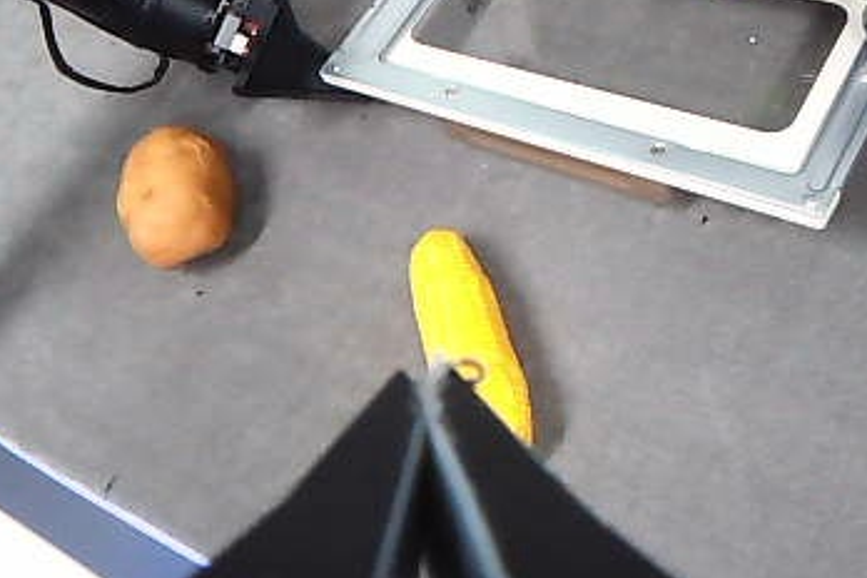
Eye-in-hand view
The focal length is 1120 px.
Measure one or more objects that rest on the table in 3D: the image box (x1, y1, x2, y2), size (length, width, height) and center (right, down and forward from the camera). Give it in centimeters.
orange-brown potato: [117, 127, 237, 269], [7.0, 5.7, 5.5], [-13.7, -4.4, 62.7] cm

